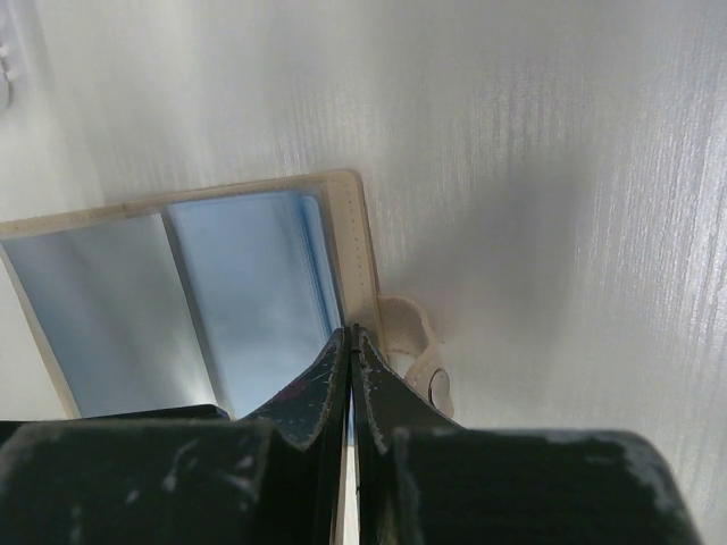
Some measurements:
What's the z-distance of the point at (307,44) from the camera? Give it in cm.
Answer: 13 cm.
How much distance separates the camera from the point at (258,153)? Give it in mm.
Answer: 149 mm.
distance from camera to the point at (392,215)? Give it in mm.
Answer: 134 mm.
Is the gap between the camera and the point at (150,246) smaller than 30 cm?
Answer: Yes.
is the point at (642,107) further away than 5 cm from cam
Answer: Yes.
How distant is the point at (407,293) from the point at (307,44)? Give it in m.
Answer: 0.08 m.
